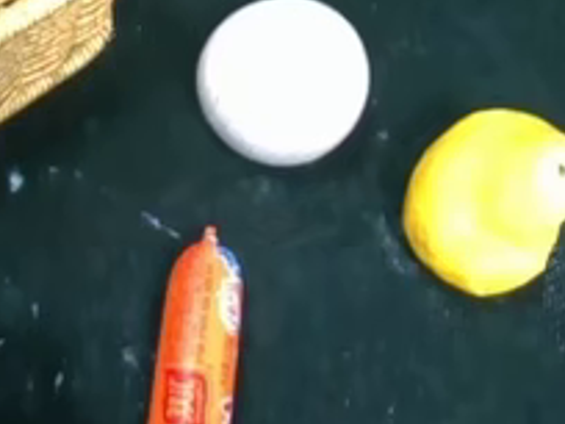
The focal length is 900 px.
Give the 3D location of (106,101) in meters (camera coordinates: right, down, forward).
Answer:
(-0.073, -0.045, 0.369)

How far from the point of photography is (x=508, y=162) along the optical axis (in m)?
0.345

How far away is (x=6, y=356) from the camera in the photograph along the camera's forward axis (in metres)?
0.316

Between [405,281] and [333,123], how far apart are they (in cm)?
7.5

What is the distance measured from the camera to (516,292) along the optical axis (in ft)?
1.316

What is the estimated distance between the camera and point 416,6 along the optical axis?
44.1 centimetres

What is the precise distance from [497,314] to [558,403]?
4.4 centimetres

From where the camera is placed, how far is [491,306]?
39.4 centimetres

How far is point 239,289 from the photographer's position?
1.091 feet

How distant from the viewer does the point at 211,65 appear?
1.158 ft

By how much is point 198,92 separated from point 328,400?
0.139 m

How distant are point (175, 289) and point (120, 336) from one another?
0.030m

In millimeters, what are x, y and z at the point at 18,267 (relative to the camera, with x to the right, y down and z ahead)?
(-101, 21, 330)

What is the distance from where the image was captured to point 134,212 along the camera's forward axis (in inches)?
13.96

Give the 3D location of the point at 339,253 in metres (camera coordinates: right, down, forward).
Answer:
(0.022, 0.018, 0.379)

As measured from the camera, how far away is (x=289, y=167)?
38.6 cm
